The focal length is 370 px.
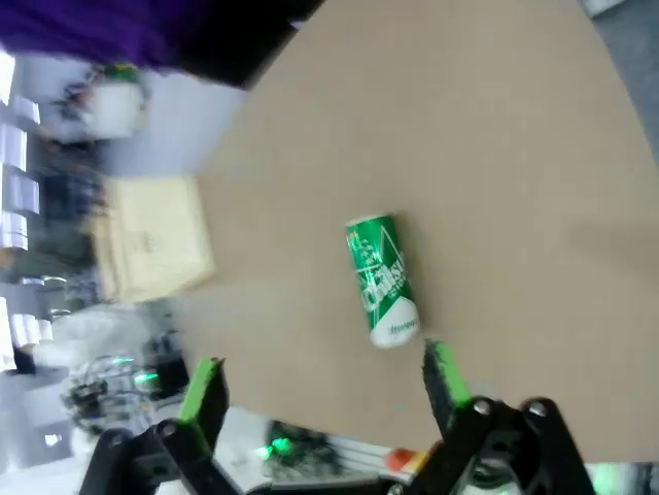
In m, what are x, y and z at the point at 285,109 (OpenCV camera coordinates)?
(-0.066, -0.218, 0.524)

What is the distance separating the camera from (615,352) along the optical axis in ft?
0.787

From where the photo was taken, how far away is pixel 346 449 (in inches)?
29.95

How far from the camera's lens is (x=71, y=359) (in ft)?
4.836

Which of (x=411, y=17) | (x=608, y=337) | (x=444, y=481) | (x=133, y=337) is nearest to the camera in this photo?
(x=444, y=481)

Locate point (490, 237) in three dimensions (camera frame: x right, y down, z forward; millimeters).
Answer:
(149, -16, 322)

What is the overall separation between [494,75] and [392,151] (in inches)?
5.56

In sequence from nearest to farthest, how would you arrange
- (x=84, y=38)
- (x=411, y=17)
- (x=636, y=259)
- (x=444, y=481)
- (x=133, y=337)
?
(x=444, y=481)
(x=636, y=259)
(x=411, y=17)
(x=84, y=38)
(x=133, y=337)

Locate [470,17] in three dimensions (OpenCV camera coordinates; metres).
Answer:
(0.134, -0.228, 0.286)

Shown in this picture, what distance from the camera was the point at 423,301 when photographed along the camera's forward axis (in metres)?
0.392

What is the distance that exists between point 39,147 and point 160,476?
5204mm

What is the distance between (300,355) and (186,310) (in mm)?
572

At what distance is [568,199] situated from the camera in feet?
0.850

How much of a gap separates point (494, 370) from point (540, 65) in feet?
0.949

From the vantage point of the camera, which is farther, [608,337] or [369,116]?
[369,116]

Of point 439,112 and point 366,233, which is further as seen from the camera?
point 366,233

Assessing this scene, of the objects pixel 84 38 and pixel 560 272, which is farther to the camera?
pixel 84 38

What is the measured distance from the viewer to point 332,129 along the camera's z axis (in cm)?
45.7

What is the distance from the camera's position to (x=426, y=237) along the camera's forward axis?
378 millimetres

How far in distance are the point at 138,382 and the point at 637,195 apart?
3290mm

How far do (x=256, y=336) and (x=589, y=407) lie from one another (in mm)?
577

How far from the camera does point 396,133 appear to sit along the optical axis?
15.08 inches

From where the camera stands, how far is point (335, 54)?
0.431m
